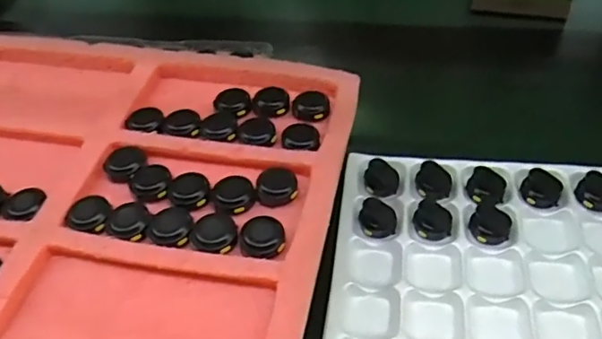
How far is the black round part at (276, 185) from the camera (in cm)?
39.1
